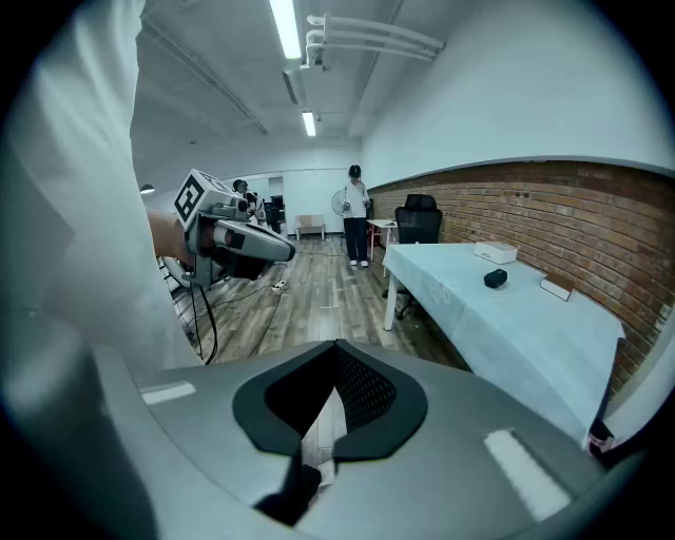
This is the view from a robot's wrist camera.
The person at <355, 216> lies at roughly 2.63 meters from the camera.
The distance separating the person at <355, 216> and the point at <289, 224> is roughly 2.87 meters.
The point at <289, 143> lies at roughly 4.15 meters from the camera.
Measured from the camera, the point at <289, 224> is 4.80 meters away.
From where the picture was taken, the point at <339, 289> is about 1.98 meters away.
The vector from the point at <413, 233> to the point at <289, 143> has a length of 4.85 meters.
